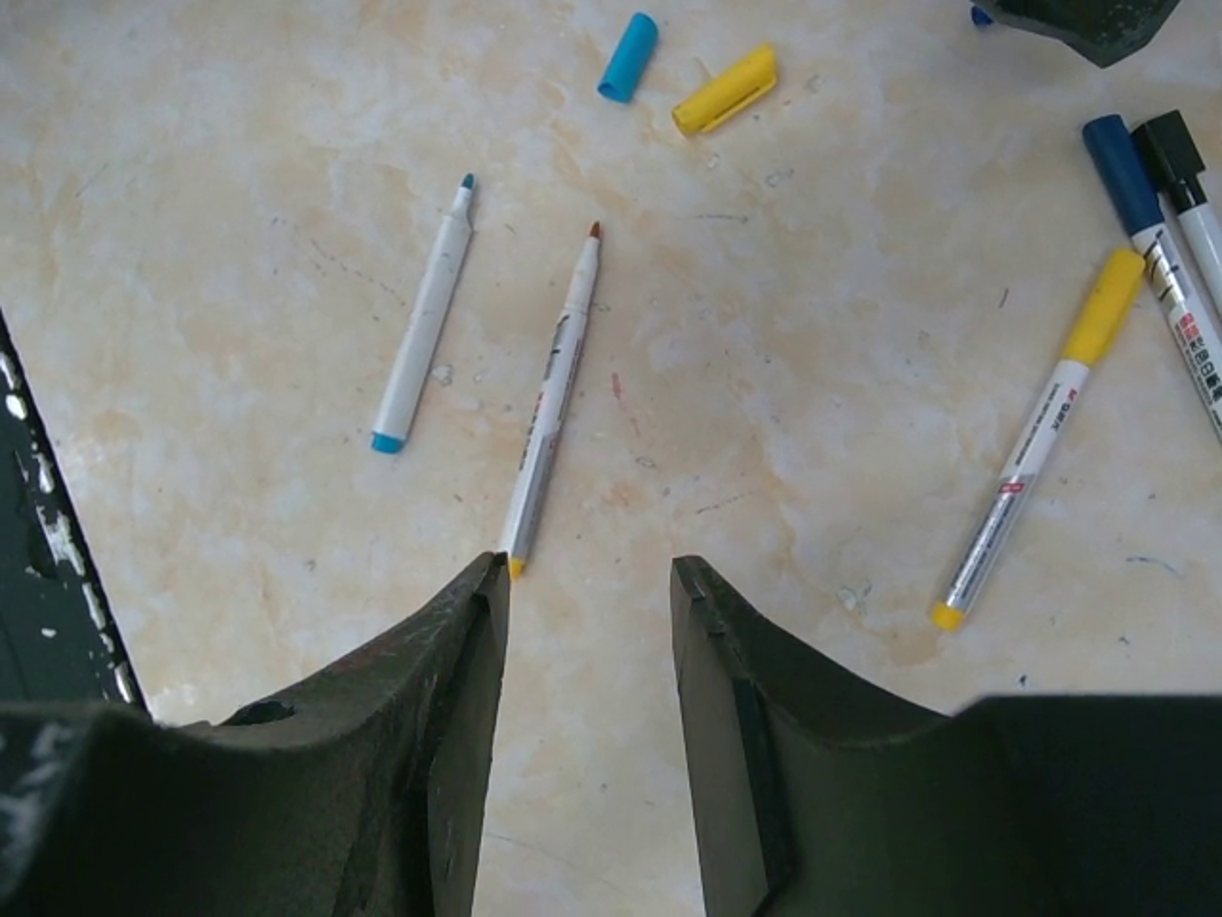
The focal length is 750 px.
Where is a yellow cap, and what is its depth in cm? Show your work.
Location: (726, 90)
Opposite edges: (678, 129), (777, 60)
Apparent size = √((777 - 678)² + (129 - 60)²) = 121 px
Physical size ≈ 4.3 cm
Distance from the camera = focal length · physical size / apparent size = 750 · 4.3 / 121 = 26.7 cm
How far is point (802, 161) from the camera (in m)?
0.276
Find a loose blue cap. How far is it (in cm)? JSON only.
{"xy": [629, 54], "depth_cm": 27.8}
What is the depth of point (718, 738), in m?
0.091
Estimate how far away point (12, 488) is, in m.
0.308
